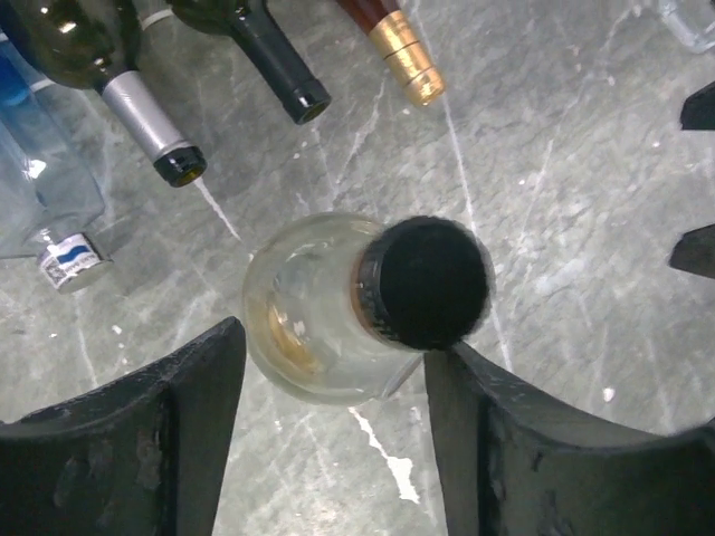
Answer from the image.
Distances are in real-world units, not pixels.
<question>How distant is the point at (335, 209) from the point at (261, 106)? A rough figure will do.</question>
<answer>93 mm</answer>
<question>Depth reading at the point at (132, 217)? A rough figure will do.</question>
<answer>330 mm</answer>
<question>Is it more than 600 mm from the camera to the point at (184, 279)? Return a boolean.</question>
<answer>false</answer>
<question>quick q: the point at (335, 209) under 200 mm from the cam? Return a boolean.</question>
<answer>false</answer>
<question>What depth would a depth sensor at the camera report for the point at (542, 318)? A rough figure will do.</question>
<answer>377 mm</answer>
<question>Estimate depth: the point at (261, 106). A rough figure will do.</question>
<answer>355 mm</answer>
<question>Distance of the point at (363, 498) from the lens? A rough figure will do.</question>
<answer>337 mm</answer>
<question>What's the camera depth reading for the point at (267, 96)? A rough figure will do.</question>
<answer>357 mm</answer>
